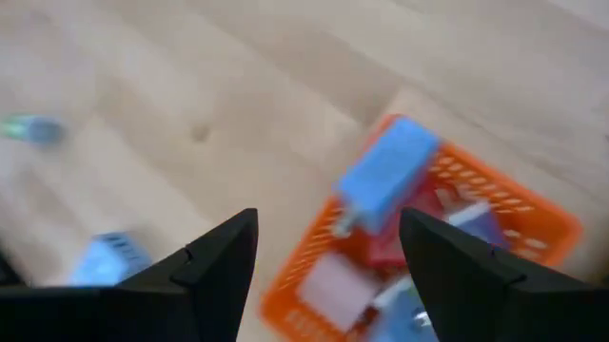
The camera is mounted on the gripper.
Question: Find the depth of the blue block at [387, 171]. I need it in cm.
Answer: Estimated at 16.1 cm.

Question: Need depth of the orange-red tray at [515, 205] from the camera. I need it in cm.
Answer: About 17.6 cm.

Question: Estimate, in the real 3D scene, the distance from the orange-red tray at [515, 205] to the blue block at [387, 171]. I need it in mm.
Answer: Around 82 mm, point to point.

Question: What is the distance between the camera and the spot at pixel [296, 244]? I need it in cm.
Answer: Estimated at 24.6 cm.

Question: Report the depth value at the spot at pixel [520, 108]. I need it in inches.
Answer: The depth is 8.2 in.

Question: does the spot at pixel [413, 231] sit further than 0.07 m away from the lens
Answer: Yes

